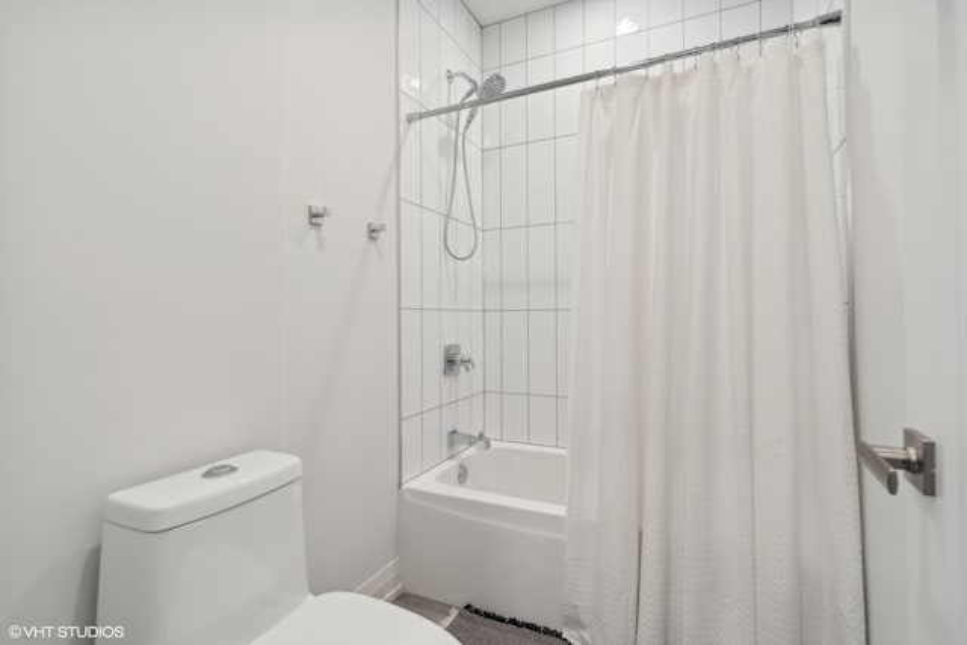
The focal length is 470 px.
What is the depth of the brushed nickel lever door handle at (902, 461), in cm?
61.0
